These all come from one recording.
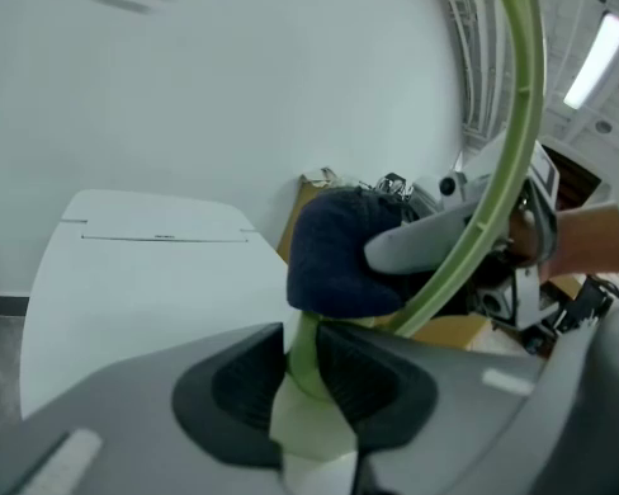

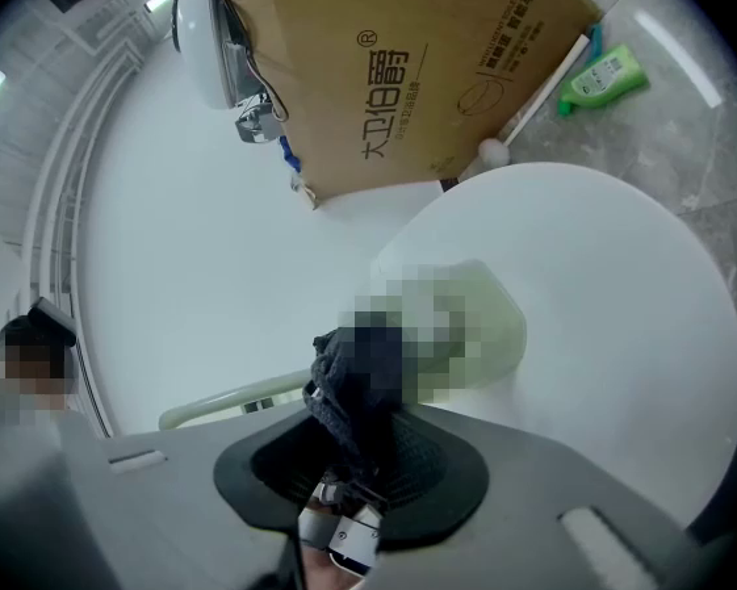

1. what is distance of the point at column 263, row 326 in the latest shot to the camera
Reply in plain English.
Somewhere near 73.7 centimetres.
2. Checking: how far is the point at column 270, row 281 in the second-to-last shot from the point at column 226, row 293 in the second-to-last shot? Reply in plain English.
Around 8.7 centimetres.
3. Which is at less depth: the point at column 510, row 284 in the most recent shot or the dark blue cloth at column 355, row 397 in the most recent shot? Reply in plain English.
Going with the dark blue cloth at column 355, row 397 in the most recent shot.
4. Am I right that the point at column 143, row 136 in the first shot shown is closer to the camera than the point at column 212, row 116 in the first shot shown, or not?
yes
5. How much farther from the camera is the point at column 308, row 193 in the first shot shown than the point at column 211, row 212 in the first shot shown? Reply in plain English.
I'd say 33.7 centimetres.
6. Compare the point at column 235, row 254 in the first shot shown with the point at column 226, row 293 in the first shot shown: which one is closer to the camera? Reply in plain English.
Going with the point at column 226, row 293 in the first shot shown.
